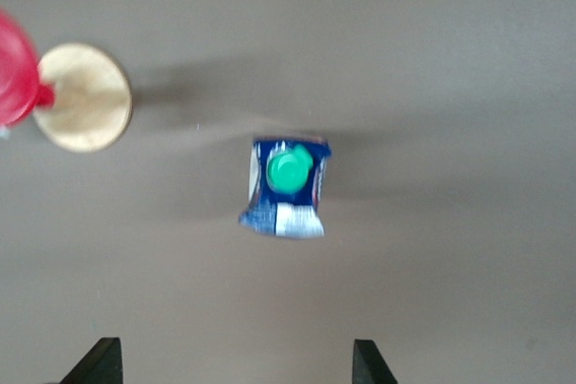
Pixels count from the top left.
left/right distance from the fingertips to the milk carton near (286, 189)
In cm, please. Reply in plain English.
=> Estimate: 2.9 centimeters to the right.
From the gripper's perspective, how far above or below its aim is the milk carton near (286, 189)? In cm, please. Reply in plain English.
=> Just 6.9 centimeters up.
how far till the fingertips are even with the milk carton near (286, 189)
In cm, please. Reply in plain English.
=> 14.7 centimeters ahead.
